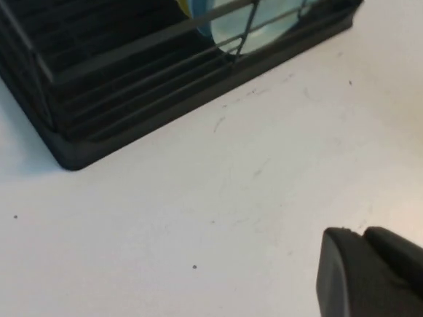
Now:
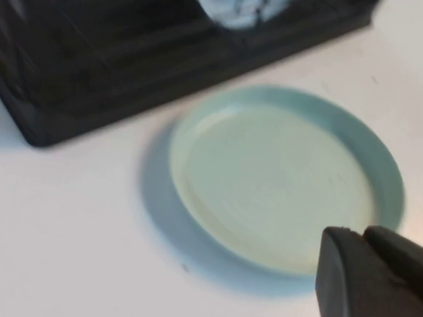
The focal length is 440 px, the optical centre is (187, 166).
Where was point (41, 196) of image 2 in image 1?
[77, 212]
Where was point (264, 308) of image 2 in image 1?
[258, 293]
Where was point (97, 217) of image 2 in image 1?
[123, 227]
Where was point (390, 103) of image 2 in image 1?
[364, 104]
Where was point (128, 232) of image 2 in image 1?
[148, 238]
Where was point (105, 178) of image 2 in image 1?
[126, 193]
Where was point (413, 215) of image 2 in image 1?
[377, 208]
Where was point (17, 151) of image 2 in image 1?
[52, 174]
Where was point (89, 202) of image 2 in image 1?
[115, 214]
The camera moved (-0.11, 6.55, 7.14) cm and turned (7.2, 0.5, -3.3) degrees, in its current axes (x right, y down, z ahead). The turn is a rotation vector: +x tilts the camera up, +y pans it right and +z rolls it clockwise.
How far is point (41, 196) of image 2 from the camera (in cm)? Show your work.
In image 1: (77, 212)
Lens distortion: small
With the camera's turn undone = (77, 212) rotated by (-7.2, -0.5, 3.3) degrees = (66, 262)
Disparity in y = 262 - 196 = 66 px
Pixels from centre = 262 - 166 = 96 px
Depth = (focal length * move down - pixels from centre * move ahead) / disparity = (440 * 6.55 - 96 * 7.14) / 66 = (2882 - 685.44) / 66 = 2196.56 / 66 = 33.3 cm
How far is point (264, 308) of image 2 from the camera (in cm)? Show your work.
In image 1: (258, 293)
Lens distortion: small
With the camera's turn undone = (258, 293) rotated by (-7.2, -0.5, 3.3) degrees = (248, 359)
Disparity in y = 359 - 308 = 51 px
Pixels from centre = 359 - 166 = 193 px
Depth = (focal length * move down - pixels from centre * move ahead) / disparity = (440 * 6.55 - 193 * 7.14) / 51 = (2882 - 1378.02) / 51 = 1503.98 / 51 = 29.5 cm
